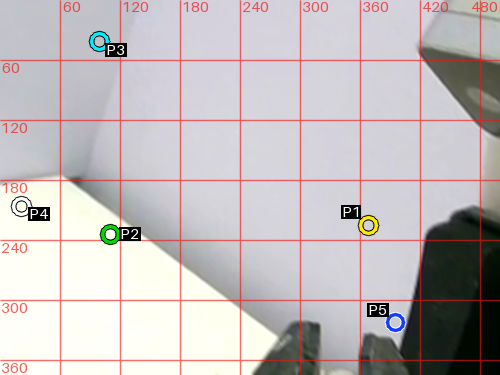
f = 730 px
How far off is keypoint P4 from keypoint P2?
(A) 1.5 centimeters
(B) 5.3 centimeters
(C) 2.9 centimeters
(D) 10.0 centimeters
D
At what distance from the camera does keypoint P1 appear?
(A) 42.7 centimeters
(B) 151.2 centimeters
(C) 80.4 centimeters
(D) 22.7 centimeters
C
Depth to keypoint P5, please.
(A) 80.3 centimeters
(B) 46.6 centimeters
A
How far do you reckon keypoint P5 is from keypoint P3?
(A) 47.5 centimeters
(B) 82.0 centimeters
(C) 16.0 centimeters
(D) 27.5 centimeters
A
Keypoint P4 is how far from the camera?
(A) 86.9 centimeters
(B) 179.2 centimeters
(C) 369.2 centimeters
A
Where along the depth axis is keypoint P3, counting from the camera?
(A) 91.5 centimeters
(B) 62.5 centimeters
A
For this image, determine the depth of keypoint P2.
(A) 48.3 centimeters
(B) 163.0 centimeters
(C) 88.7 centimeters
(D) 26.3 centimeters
C
